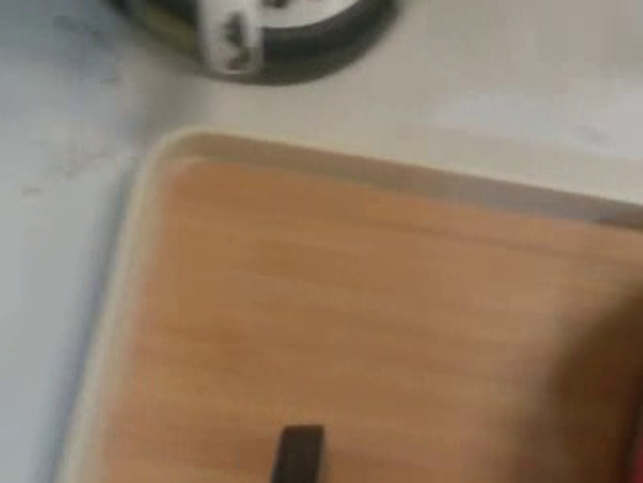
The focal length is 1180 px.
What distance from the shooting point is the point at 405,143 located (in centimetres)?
37.3

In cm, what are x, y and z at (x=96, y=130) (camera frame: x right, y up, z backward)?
(-7.0, 3.5, -37.1)

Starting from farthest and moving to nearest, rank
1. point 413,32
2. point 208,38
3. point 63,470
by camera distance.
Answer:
point 413,32, point 63,470, point 208,38

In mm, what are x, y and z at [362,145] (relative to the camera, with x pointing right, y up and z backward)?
(13, 30, -373)

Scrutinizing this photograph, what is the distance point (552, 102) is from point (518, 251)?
0.167 feet

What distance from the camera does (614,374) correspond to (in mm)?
358

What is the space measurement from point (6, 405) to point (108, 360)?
0.032 metres

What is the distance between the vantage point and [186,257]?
363mm

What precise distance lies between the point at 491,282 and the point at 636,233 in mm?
48

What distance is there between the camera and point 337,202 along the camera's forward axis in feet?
1.201

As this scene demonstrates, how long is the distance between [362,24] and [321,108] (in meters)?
0.031

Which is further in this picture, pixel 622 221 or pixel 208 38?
pixel 622 221

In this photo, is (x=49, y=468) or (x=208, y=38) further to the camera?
(x=49, y=468)

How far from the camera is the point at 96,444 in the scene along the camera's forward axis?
1.156ft

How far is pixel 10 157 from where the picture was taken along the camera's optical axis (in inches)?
14.53

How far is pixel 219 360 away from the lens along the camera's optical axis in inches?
14.06

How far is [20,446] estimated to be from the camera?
0.353 m

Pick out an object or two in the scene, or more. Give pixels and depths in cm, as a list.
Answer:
- tray [385,349]: 35.9 cm
